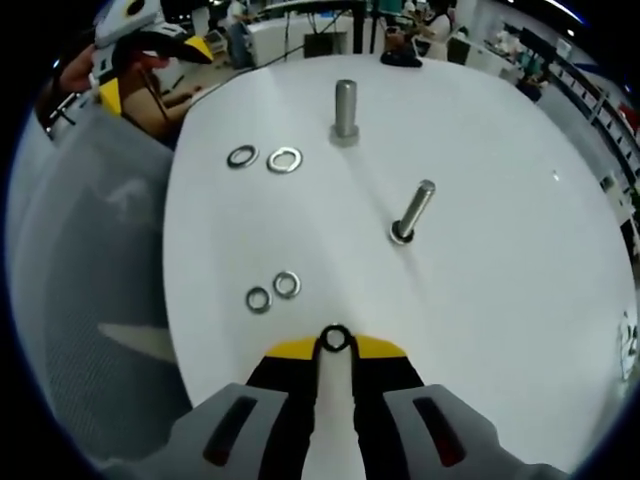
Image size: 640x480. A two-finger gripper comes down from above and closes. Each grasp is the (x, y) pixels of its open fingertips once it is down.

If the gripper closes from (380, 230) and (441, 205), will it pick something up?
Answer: Yes

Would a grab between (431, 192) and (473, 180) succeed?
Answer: No

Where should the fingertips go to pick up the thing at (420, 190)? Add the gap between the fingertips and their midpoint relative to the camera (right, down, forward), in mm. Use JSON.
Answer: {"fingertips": [[393, 201], [431, 230]], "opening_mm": 31, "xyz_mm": [54, -18, 127]}

